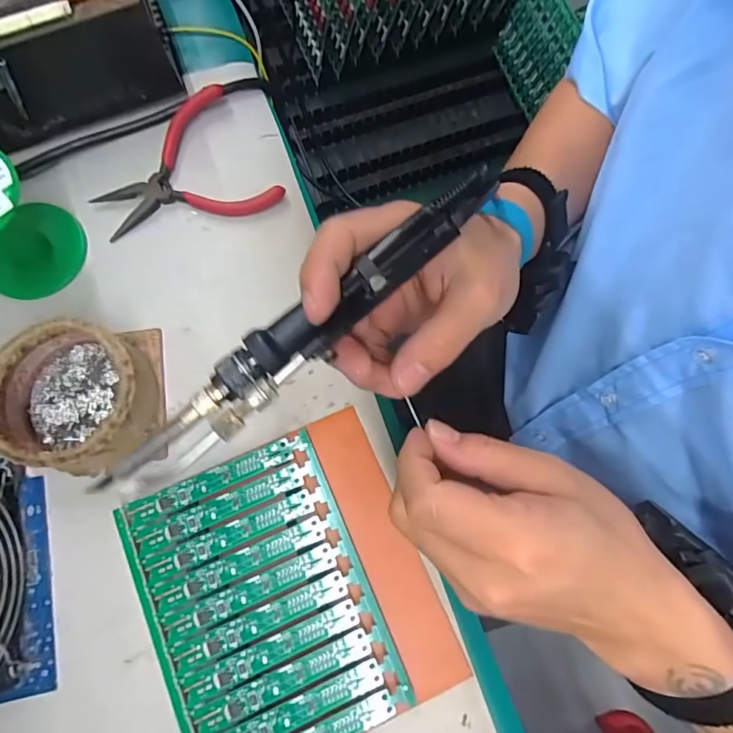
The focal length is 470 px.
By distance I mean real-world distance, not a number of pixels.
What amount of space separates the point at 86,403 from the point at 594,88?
1.325 ft

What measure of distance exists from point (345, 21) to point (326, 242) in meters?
0.548

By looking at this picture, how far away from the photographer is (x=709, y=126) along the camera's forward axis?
23.9cm

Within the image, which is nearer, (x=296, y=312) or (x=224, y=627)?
(x=296, y=312)

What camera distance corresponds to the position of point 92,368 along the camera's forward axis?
308 millimetres

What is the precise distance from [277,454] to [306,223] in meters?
0.165

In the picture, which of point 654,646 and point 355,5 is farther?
point 355,5

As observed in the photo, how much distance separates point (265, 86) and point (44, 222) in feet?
0.620

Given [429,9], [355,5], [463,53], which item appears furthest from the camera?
[463,53]

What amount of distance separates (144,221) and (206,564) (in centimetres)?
23.4

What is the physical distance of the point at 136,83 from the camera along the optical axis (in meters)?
0.325

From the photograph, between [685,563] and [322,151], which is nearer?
[685,563]

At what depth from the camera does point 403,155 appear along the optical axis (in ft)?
2.108

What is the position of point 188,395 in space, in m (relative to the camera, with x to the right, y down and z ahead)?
(-0.117, 0.019, 0.312)

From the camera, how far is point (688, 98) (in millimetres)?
248

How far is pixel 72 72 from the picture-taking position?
305mm

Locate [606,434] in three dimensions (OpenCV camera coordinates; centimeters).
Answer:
(18.2, 5.2, 36.0)

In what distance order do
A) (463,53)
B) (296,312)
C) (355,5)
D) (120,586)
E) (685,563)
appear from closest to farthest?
1. (296,312)
2. (685,563)
3. (120,586)
4. (355,5)
5. (463,53)

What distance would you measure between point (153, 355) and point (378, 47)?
570 mm

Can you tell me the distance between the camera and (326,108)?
25.48 inches

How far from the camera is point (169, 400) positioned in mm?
309

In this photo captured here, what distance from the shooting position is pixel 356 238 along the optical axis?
206 millimetres

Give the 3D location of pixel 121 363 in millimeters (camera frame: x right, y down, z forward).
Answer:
(-140, -2, 271)
